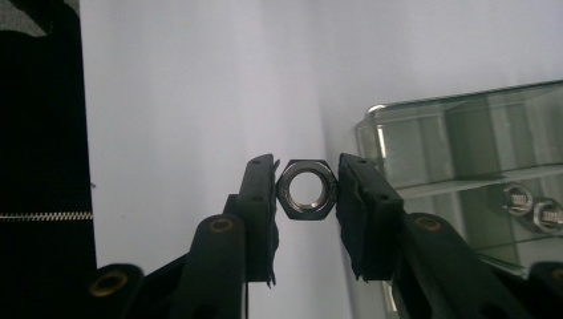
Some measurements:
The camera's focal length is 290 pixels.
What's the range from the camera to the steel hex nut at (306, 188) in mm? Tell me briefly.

I'd estimate 191 mm.

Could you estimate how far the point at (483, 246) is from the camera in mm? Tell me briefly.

That's 192 mm.

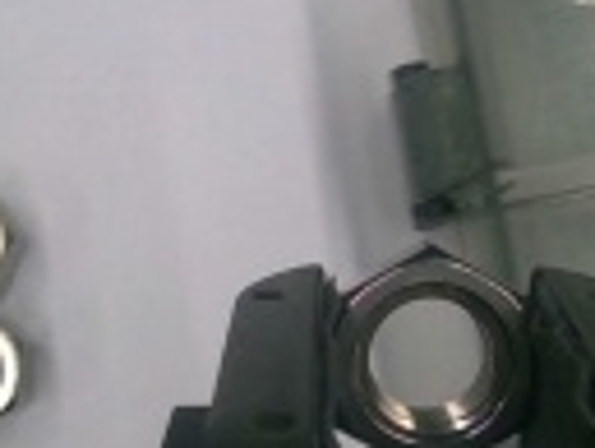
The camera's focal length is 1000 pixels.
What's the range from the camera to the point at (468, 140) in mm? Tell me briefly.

I'd estimate 163 mm.

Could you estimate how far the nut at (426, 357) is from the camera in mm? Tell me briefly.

That's 106 mm.

